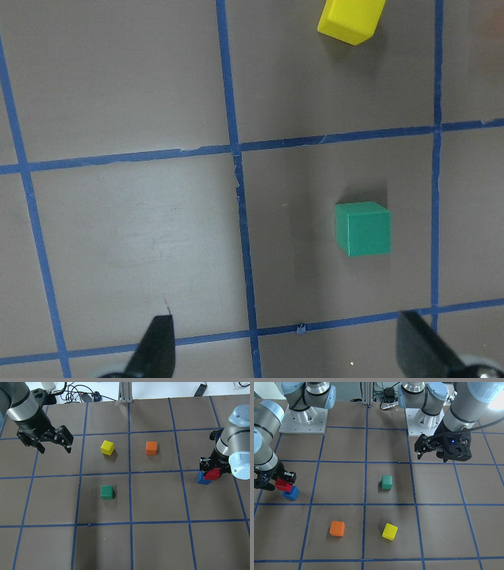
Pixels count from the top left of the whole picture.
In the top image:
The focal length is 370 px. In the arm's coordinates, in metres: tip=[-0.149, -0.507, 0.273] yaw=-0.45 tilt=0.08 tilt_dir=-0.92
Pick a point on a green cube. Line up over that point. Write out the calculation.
Green cube: at (362, 228)
Spot straight below the gripper: (249, 204)
Error right in the picture ≈ 0.122 m
Error up in the picture ≈ -0.022 m
Picture right, in the arm's axes = (cos(yaw), sin(yaw)) = (cos(-0.45), sin(-0.45)) = (0.900, -0.435)
Picture up, in the arm's axes = (-sin(yaw), cos(yaw)) = (0.435, 0.900)
Move = error right × picture right + error up × picture up = 0.122 × (0.900, -0.435) + (-0.022) × (0.435, 0.900) = (0.100, -0.073) m
New position = tip + move = (-0.149, -0.507) + (0.100, -0.073) = (-0.049, -0.580) m
Distance to move = √(0.100² + (-0.073)²) = 0.124 m
Lined up to begin with (within 0.02 m)? 0.124 ≥ 0.02, so no
